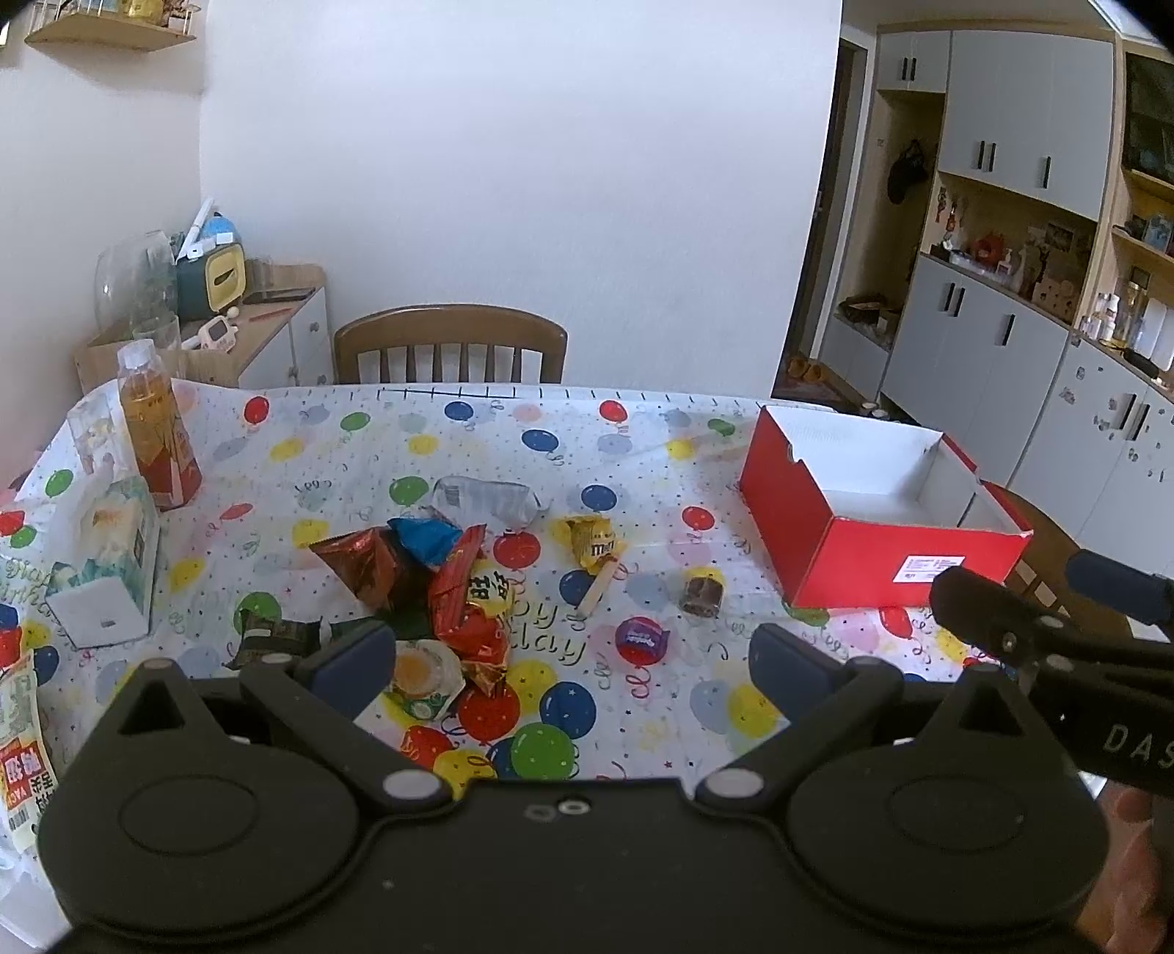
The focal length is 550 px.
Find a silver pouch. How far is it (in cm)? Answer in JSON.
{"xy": [483, 500], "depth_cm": 52.0}
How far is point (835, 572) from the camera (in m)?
0.442
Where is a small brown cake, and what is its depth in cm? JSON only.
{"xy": [700, 593], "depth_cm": 45.1}
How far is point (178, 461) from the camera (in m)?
0.474
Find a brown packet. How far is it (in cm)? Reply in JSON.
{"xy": [360, 565], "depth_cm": 41.0}
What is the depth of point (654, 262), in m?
1.307
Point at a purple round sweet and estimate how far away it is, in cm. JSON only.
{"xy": [640, 637], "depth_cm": 42.6}
